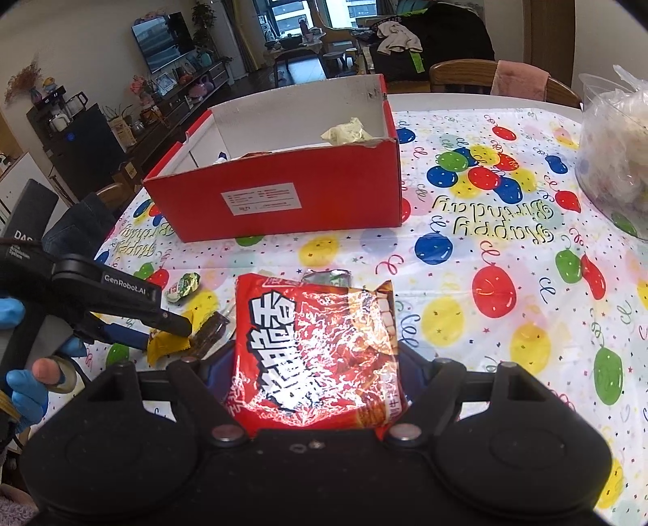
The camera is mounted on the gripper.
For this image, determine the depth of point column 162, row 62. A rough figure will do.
About 2.60 m.
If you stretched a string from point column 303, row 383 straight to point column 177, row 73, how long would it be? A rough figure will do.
About 4.21 m.
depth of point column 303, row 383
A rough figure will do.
About 0.12 m.
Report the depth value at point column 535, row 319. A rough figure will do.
About 0.21 m.
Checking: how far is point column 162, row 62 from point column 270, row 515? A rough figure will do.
About 4.12 m.
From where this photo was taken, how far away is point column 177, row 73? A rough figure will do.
About 2.90 m.
